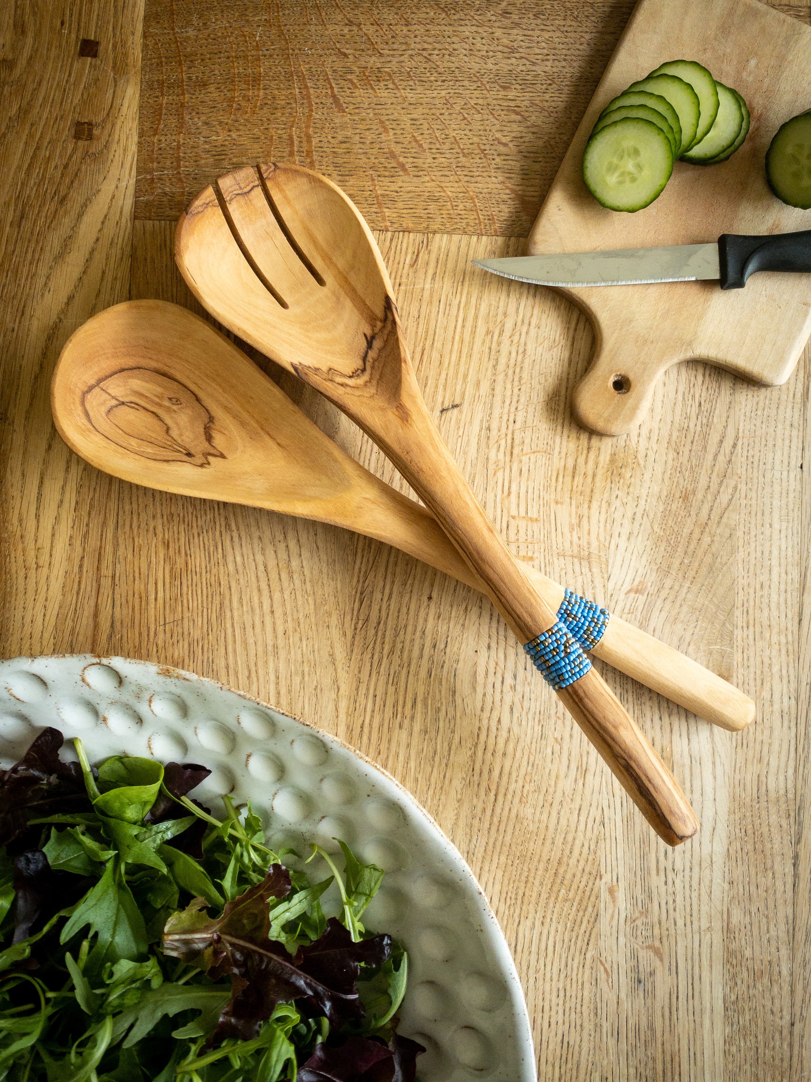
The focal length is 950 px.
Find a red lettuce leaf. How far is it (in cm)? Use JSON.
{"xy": [271, 960], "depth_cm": 31.5}
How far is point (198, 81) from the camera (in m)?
0.417
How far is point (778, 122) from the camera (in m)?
0.406
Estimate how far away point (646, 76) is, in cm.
40.5
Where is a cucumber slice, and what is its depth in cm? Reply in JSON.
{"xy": [627, 164], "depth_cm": 39.1}
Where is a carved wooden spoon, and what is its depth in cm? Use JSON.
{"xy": [284, 463], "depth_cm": 39.4}
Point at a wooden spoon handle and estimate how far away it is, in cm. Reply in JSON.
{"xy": [521, 605], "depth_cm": 36.3}
